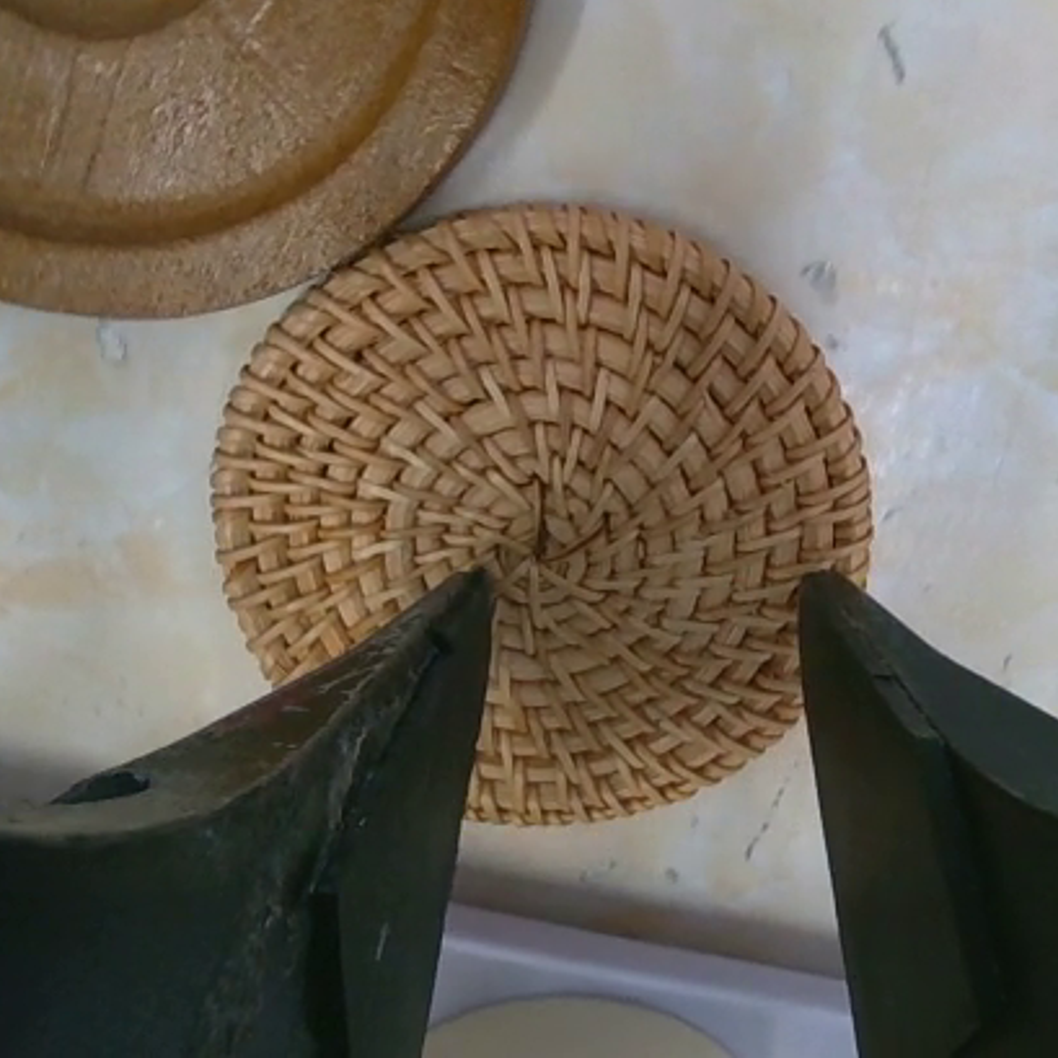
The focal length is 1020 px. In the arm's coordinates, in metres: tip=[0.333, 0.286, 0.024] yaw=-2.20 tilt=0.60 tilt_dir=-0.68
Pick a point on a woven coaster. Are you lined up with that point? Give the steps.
Woven coaster: pixel (557, 399)
Where the gripper would land if lowered vertically: (644, 581)
Error right in the image ≈ -0.011 m
Error up in the image ≈ 0.028 m
Image right, in the arm's axes = (cos(yaw), sin(yaw)) = (cos(-2.20), sin(-2.20)) = (-0.589, -0.808)
Image up, in the arm's axes = (-sin(yaw), cos(yaw)) = (0.808, -0.589)
Move = error right × image right + error up × image up = -0.011 × (-0.589, -0.808) + 0.028 × (0.808, -0.589) = (0.029, -0.008) m
Target = tip + move = (0.333, 0.286) + (0.029, -0.008) = (0.362, 0.278) m
Distance to move = √(0.029² + (-0.008)²) = 0.030 m
Lined up (within 0.02 m)? 0.030 ≥ 0.02, so no
